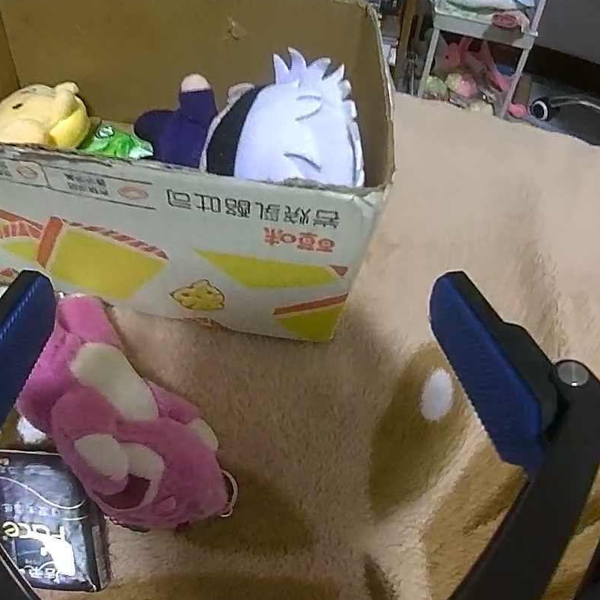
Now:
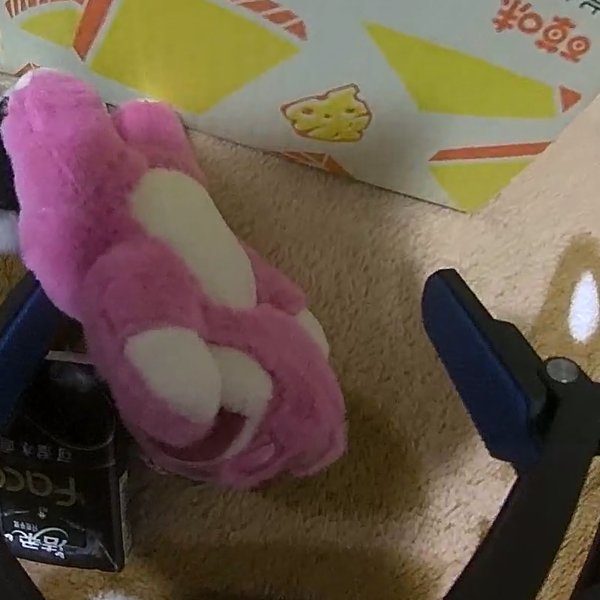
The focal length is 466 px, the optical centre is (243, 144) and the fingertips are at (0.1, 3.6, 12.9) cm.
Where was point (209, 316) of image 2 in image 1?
[122, 427]
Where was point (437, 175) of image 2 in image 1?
[283, 323]
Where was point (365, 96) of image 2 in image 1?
[214, 285]
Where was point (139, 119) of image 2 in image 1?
[74, 312]
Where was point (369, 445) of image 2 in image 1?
[266, 505]
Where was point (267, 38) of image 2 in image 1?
[147, 259]
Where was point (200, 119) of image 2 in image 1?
[126, 301]
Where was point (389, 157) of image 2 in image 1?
[247, 316]
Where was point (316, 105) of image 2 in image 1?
[189, 291]
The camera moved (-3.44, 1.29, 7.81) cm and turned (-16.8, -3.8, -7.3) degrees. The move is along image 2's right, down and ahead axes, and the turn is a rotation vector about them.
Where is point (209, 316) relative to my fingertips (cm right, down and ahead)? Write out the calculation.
Match in image 1: (122, 427)
Lens distortion: too large to triangulate
Estimated depth ≈ 8.8 cm
Right of the camera = (x - centre x) * depth / focal length = (209 - 243) * 8.8 / 466 = -0.6 cm
Down from the camera = (y - centre y) * depth / focal length = (316 - 144) * 8.8 / 466 = 3.2 cm
Offset = (right, down, depth) - fingertips = (-0.6, 3.2, 8.8) - (0.1, 3.6, 12.9) = (-0.7, -0.4, -4.1) cm
Is that point where the fingertips would close? maybe
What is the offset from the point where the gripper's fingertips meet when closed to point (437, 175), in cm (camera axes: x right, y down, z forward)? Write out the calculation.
Match in image 1: (283, 323)
Lens distortion: too large to triangulate
Estimated depth ≈ 13.5 cm
Right of the camera ≈ 6.0 cm
Down from the camera ≈ 1.0 cm
Offset = (right, down, depth) - fingertips = (6.0, 1.0, 13.5) - (0.1, 3.6, 12.9) = (5.9, -2.6, 0.6) cm
Is that point where the fingertips would close? no
